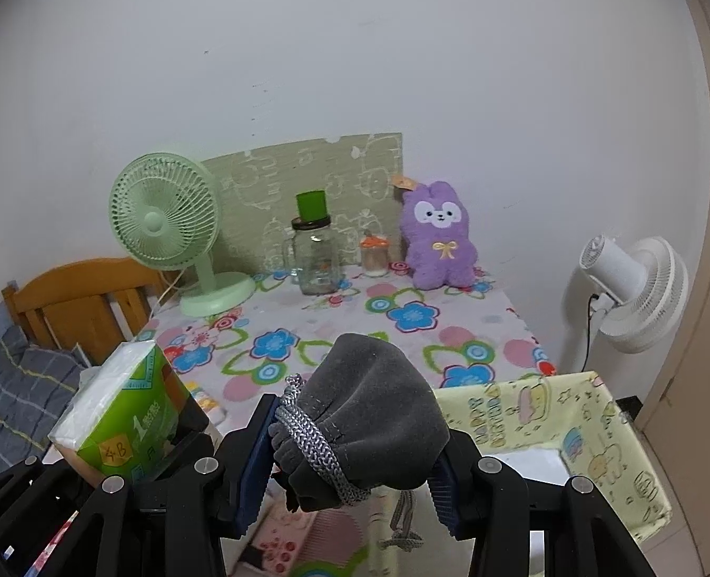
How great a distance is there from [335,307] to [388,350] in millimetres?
449

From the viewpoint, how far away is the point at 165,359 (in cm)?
10.4

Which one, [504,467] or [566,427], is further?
[566,427]

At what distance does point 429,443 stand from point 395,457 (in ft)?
0.03

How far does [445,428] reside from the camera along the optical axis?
0.08 meters

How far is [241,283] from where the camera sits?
25.06 inches

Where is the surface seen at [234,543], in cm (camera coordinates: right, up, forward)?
(-9.7, -20.2, 18.8)

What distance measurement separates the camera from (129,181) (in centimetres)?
41.8

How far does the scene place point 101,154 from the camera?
1.924 feet

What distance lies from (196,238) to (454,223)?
0.45m

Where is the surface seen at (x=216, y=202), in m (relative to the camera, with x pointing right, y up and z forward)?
(-0.220, 0.143, 0.477)

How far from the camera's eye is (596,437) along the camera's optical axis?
18.8 cm

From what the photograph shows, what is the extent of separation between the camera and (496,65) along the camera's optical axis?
1.693 feet

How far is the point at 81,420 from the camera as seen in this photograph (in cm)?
6.8

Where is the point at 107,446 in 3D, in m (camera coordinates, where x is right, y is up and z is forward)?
(-0.076, -0.046, 0.069)

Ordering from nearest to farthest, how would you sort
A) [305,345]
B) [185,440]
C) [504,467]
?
1. [504,467]
2. [185,440]
3. [305,345]

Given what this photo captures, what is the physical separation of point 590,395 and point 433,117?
573mm

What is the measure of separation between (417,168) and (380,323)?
34.5 cm

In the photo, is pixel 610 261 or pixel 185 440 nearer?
pixel 185 440

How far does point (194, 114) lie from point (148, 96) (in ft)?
0.47

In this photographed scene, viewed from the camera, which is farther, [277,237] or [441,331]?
[277,237]

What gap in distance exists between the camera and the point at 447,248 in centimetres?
56.2

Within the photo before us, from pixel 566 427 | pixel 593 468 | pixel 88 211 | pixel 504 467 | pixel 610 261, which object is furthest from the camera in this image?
pixel 88 211
